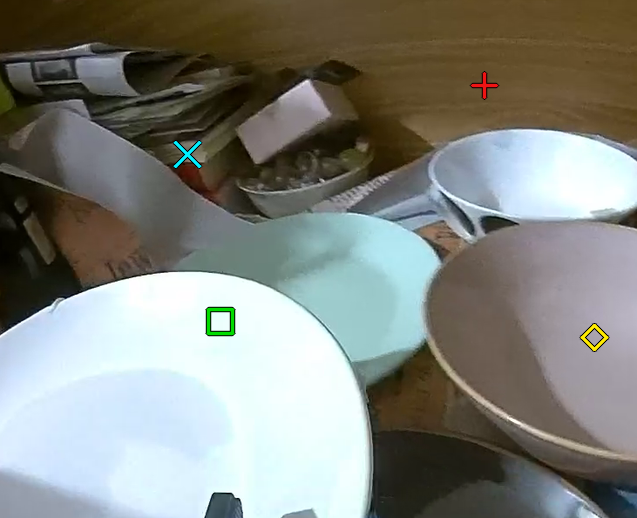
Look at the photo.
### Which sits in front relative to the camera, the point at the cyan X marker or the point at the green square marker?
The point at the green square marker

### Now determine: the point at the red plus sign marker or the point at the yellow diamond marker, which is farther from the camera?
The point at the red plus sign marker

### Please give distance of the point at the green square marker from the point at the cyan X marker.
0.242 m

